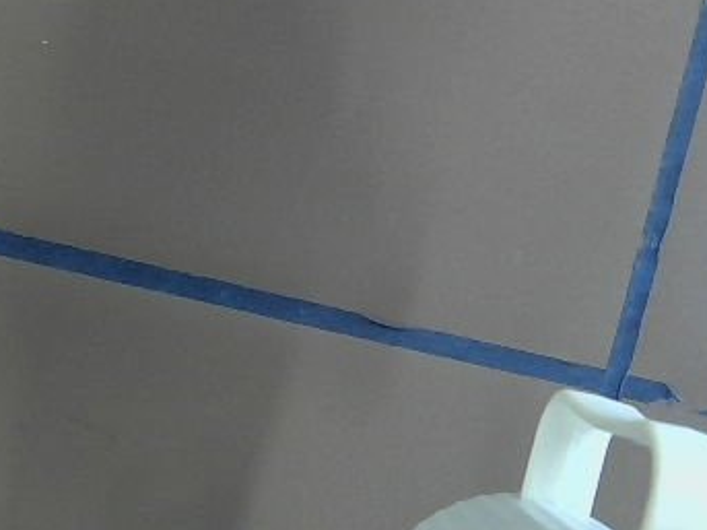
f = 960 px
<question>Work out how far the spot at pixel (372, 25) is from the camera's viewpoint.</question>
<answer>378 millimetres</answer>
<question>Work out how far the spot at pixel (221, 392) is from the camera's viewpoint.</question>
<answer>385 millimetres</answer>
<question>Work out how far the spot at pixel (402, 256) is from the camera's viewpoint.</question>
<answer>388 millimetres</answer>
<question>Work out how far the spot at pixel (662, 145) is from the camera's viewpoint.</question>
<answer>396 millimetres</answer>
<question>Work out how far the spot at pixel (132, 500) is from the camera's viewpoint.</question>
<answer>385 millimetres</answer>
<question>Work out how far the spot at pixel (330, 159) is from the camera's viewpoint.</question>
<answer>381 millimetres</answer>
